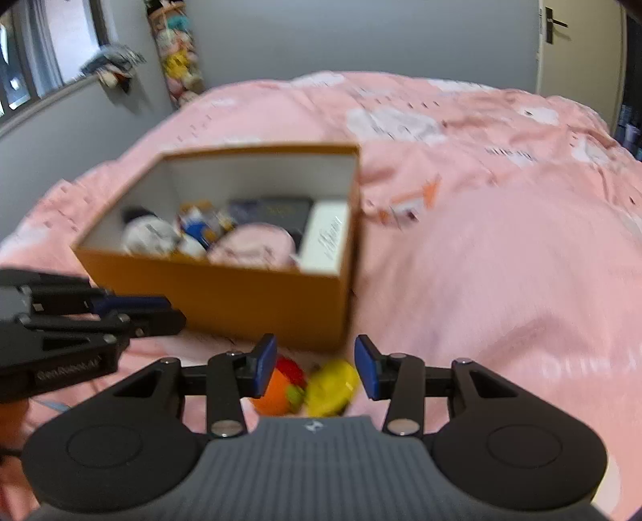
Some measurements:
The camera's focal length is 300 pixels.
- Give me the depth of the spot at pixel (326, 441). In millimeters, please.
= 51
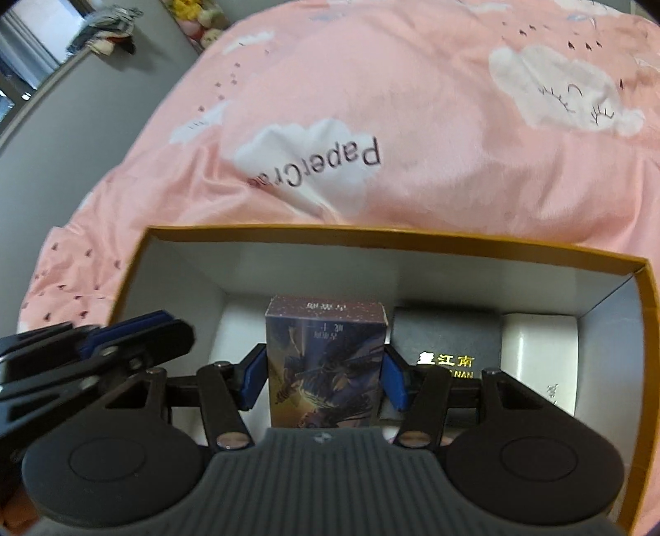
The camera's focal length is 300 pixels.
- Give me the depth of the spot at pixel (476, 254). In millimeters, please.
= 130
